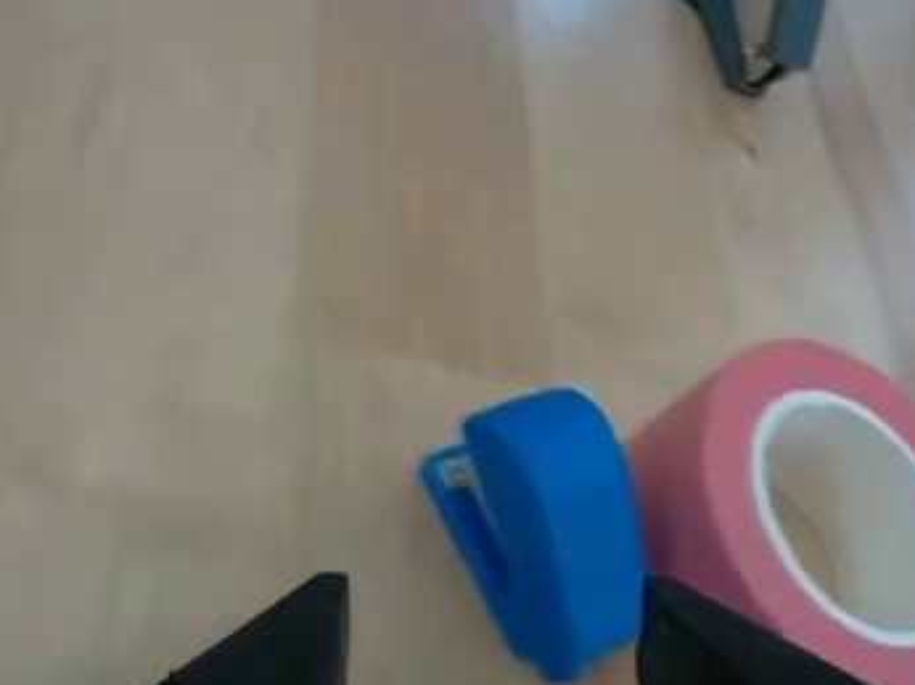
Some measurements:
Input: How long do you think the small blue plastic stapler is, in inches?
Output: 1.4 inches.
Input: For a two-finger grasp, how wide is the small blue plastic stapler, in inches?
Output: 1.0 inches.
